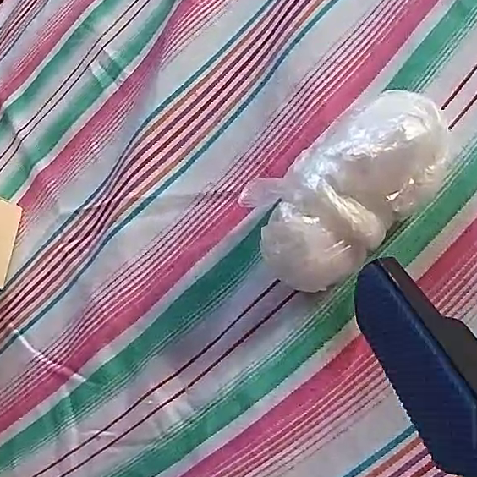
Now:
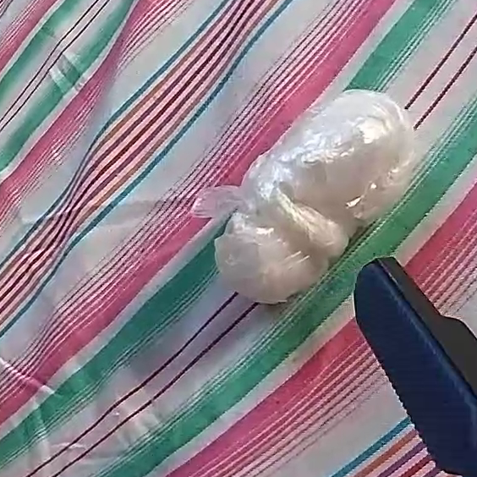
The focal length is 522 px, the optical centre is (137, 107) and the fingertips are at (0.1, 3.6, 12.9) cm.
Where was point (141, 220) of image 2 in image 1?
[181, 211]
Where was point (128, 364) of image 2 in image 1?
[163, 352]
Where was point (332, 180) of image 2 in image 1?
[376, 173]
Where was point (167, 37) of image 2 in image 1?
[209, 37]
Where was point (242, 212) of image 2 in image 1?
[288, 202]
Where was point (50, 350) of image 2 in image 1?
[84, 338]
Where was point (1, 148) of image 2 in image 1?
[38, 140]
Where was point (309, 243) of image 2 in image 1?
[351, 233]
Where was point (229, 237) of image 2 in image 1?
[276, 225]
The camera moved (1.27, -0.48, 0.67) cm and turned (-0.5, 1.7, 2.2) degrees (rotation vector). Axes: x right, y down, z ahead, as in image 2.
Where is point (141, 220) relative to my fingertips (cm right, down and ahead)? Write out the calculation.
In image 1: (181, 211)
Lens distortion: small
Corrected for the turn = (181, 211) rotated by (0.5, -1.7, -2.2) degrees = (169, 205)
Disparity in x = 169 − 141 = 28 px
Pixels from centre = 169 − 137 = 32 px
Depth = (focal length × move right − pixels from centre × move ahead) ÷ disparity = (522 × 1.27 − 32 × 0.67) ÷ 28 = (662.94 − 21.44) ÷ 28 = 641.5 ÷ 28 = 22.9 cm
Right of the camera = (x − centre x) × depth ÷ focal length = (141 − 137) × 22.9 ÷ 522 = 0.2 cm
Down from the camera = (y − centre y) × depth ÷ focal length = (220 − 107) × 22.9 ÷ 522 = 5.0 cm
From the fingertips = (right, down, depth) − fingertips = (0.2, 5.0, 22.9) − (0.1, 3.6, 12.9) = (0.1, 1.4, 10.0) cm
Between the fingers? no
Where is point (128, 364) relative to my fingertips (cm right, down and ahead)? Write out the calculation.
In image 1: (163, 352)
Lens distortion: too large to triangulate
Estimated depth ≈ 19.5 cm
Right of the camera ≈ -0.4 cm
Down from the camera ≈ 10.5 cm
From the fingertips = (right, down, depth) − fingertips = (-0.4, 10.5, 19.5) − (0.1, 3.6, 12.9) = (-0.5, 6.9, 6.6) cm
Between the fingers? no
